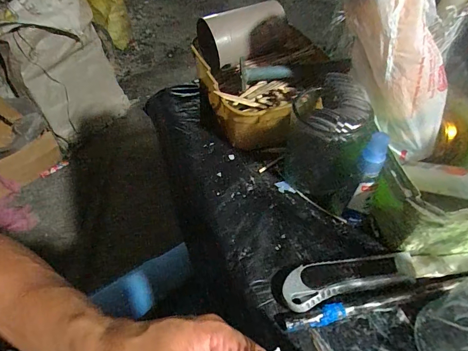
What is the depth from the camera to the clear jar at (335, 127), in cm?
34.5
